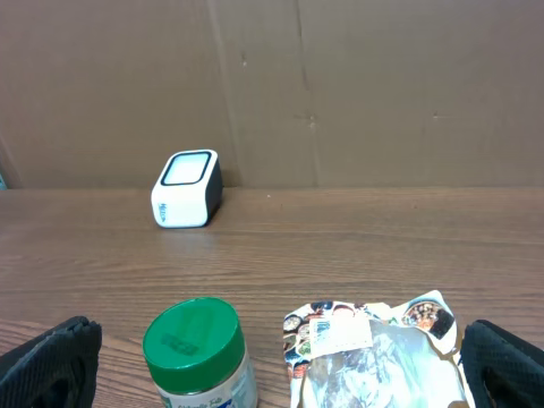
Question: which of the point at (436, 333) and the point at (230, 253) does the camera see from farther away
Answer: When the point at (436, 333) and the point at (230, 253) are compared by camera distance, the farther is the point at (230, 253).

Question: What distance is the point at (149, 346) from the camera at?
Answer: Seen from the camera, the point at (149, 346) lies at a depth of 9.7 inches.

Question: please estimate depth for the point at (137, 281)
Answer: The range from the camera to the point at (137, 281) is 18.4 inches.

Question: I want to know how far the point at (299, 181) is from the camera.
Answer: The camera sees the point at (299, 181) at a depth of 26.2 inches.

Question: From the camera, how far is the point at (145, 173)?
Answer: Relative to the camera, the point at (145, 173) sits at a depth of 30.8 inches.

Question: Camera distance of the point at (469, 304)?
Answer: The z-distance from the camera to the point at (469, 304) is 13.5 inches.

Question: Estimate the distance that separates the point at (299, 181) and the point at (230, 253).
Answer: The direct distance between the point at (299, 181) and the point at (230, 253) works out to 8.9 inches.

